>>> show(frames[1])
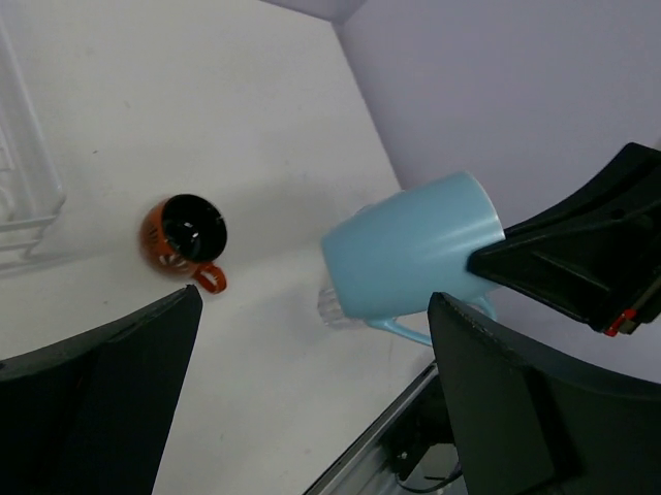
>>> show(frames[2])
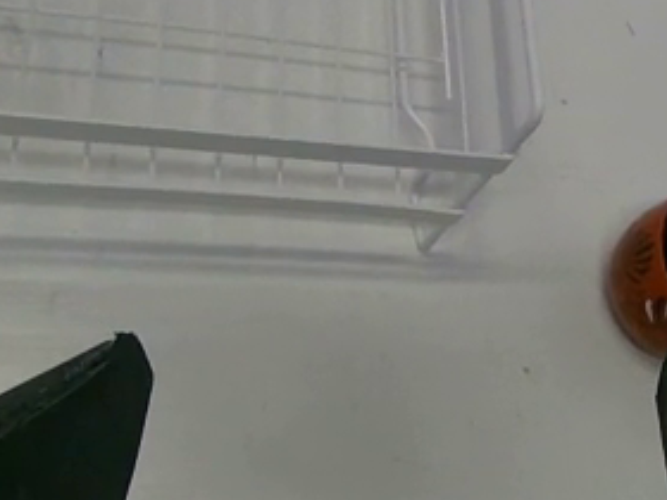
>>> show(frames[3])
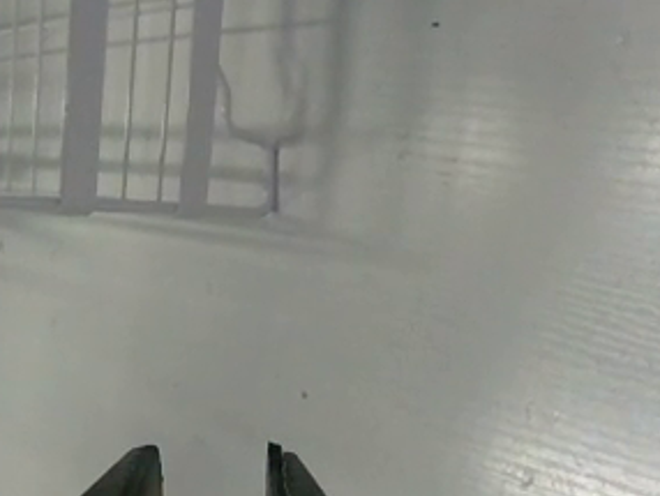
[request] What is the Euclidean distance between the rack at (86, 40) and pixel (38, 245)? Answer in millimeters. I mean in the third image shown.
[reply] It's about 242mm.
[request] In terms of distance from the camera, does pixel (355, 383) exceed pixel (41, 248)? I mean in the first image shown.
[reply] Yes.
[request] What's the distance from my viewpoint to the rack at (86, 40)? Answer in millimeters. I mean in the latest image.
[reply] Somewhere near 329mm.
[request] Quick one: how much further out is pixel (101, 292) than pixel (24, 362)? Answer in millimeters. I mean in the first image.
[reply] By about 299mm.
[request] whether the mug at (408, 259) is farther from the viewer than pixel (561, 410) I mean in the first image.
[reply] Yes.
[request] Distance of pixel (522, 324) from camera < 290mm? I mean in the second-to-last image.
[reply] No.
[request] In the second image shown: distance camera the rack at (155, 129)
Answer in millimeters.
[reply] Somewhere near 314mm.
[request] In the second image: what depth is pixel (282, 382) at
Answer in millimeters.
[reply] It's 412mm away.
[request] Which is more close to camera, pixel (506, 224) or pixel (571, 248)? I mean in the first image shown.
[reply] Pixel (571, 248) sits closer.
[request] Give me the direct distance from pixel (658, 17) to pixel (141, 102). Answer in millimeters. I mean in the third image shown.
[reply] I get 265mm.
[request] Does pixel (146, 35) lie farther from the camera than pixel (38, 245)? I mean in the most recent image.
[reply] No.
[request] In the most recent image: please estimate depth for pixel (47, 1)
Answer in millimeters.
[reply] 536mm.
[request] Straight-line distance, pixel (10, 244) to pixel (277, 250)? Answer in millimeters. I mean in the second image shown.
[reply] The distance is about 113mm.
